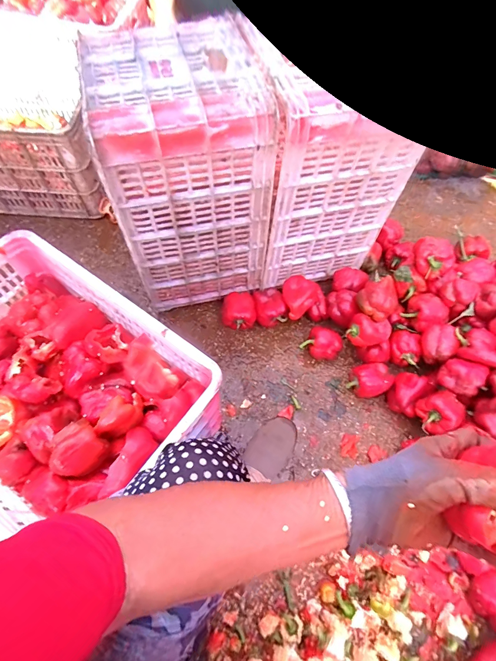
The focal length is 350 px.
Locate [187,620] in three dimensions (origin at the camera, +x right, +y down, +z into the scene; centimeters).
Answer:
(-5.2, 25.0, 29.8)

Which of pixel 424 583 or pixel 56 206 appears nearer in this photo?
pixel 424 583

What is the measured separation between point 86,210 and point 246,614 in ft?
3.675

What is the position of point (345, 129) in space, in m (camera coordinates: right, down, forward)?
(0.163, -0.336, 0.578)

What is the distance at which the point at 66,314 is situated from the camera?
683 millimetres

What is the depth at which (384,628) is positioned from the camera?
2.108ft

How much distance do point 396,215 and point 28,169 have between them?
1.107 m

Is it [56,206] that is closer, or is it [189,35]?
[189,35]

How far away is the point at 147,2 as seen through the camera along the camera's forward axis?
1.226 metres

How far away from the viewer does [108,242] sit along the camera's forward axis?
3.479 ft

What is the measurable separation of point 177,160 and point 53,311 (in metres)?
0.378

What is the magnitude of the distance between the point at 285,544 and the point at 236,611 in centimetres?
53.2

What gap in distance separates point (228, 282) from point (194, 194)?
0.292 metres

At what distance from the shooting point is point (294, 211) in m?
0.714

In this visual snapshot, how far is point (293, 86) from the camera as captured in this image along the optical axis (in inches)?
21.98

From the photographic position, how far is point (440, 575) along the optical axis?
674 millimetres

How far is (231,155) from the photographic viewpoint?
577 mm

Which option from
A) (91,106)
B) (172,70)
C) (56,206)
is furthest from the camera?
(56,206)

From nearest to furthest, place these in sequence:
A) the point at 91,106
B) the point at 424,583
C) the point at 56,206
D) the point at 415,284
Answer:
the point at 91,106 < the point at 424,583 < the point at 415,284 < the point at 56,206

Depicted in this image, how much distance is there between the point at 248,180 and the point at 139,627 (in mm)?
629

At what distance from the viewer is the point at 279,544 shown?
25.9cm

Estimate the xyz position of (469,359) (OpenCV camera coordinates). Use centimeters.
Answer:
(47.7, 6.3, 74.5)
